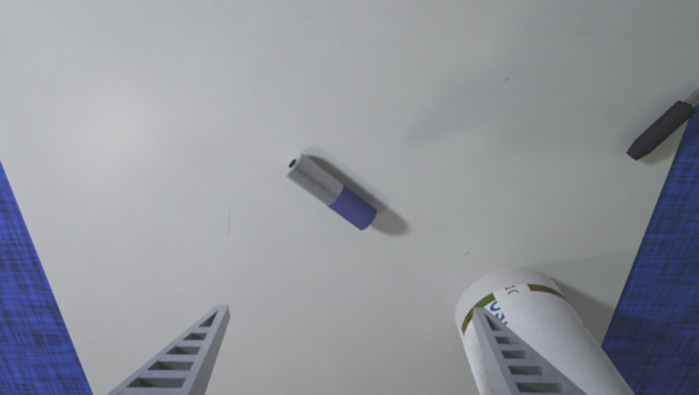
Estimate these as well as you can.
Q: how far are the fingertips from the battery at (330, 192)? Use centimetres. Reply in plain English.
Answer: 8.1 centimeters in a straight line.
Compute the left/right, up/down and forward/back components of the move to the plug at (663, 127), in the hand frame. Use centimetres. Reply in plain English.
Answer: I'd say 15.1 centimeters to the right, 3.7 centimeters up and 9.0 centimeters forward.
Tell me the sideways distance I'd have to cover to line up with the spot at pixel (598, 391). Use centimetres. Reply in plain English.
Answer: Should be 10.3 centimeters to the right.
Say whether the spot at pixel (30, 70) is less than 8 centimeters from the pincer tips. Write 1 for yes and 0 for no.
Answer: 0
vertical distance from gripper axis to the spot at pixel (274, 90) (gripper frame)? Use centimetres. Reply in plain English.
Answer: Nudge it 5.3 centimeters up.
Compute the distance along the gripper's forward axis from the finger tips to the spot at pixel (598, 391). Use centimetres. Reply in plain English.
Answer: That'd be 1.2 centimeters.
